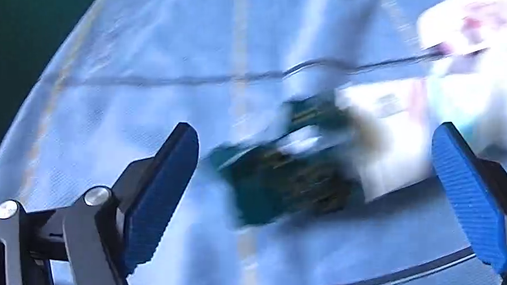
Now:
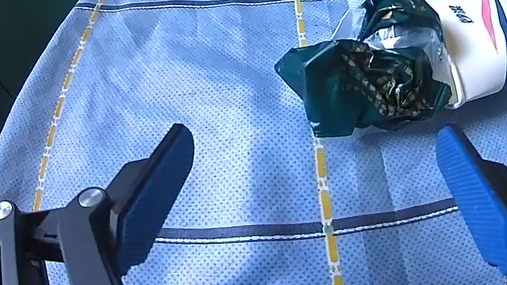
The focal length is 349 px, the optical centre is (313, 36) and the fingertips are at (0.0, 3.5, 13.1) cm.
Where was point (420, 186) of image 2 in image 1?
[339, 268]
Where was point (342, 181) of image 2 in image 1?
[266, 261]
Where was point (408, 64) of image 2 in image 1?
[321, 165]
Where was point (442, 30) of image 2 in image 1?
[360, 128]
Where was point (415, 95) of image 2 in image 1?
[329, 192]
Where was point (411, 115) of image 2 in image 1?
[326, 209]
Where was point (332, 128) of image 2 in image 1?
[256, 217]
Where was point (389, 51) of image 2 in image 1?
[304, 153]
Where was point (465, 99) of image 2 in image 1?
[379, 194]
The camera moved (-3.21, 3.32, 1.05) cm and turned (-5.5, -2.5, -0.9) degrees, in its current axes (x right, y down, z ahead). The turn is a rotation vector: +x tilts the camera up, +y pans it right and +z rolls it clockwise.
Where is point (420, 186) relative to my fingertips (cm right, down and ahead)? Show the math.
Match in image 1: (339, 268)
Lens distortion: too large to triangulate
Depth by eye ≈ 14.9 cm
Right of the camera ≈ 5.1 cm
Down from the camera ≈ 7.2 cm
Offset = (right, down, depth) - fingertips = (5.1, 7.2, 14.9) - (0.0, 3.5, 13.1) = (5.1, 3.7, 1.8) cm
Would closing now pinch that exact spot? no
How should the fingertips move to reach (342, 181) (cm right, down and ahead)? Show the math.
Match in image 1: (266, 261)
Lens distortion: too large to triangulate
Depth by eye ≈ 15.1 cm
Right of the camera ≈ 1.3 cm
Down from the camera ≈ 6.7 cm
Offset = (right, down, depth) - fingertips = (1.3, 6.7, 15.1) - (0.0, 3.5, 13.1) = (1.3, 3.2, 2.0) cm
Would closing now pinch that exact spot? no
